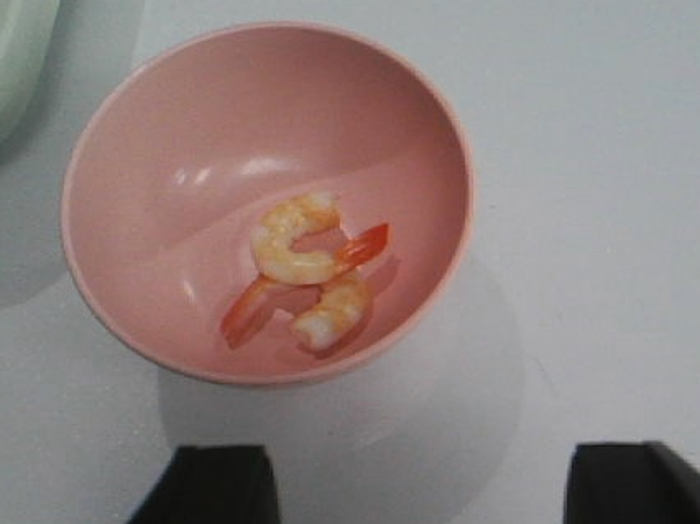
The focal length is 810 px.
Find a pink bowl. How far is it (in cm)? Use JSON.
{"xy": [248, 117], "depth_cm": 31.2}
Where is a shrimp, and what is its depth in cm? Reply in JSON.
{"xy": [311, 214], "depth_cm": 31.1}
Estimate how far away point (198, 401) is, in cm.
30.2
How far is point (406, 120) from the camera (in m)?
0.297
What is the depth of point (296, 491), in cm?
28.9
